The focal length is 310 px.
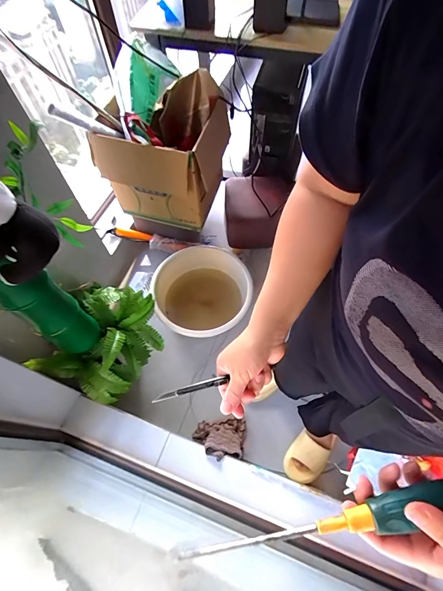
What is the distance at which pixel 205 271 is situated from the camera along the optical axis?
4.234 ft

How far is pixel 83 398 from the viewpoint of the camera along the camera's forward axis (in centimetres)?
96.8

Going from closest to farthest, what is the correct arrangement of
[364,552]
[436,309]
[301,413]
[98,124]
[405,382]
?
1. [436,309]
2. [405,382]
3. [364,552]
4. [98,124]
5. [301,413]

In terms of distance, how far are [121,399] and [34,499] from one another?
1.299ft

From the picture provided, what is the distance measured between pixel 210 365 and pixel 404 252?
1.014m

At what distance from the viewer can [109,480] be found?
2.866ft

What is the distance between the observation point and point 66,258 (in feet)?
3.746

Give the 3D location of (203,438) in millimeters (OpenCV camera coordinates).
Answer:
(-60, 471, 1031)

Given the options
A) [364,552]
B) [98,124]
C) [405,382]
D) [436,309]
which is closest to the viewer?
[436,309]

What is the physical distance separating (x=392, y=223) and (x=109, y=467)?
0.955 meters

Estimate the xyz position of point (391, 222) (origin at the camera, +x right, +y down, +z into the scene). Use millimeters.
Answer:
(112, -48, 207)

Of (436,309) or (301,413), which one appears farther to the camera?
(301,413)

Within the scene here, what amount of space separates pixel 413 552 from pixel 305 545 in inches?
25.57

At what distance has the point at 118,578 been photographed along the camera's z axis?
3.036 ft

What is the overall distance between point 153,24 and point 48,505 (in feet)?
5.429

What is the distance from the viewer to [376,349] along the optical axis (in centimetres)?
24.2

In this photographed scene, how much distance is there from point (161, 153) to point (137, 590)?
1268mm

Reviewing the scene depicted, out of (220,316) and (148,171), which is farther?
(220,316)

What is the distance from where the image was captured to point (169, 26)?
90.9cm

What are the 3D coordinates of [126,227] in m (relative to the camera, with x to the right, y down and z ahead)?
(-0.397, -0.284, 1.302)

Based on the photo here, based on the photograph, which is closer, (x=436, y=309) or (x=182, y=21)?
(x=436, y=309)

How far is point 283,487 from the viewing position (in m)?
0.852

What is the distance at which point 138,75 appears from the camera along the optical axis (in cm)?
88.2
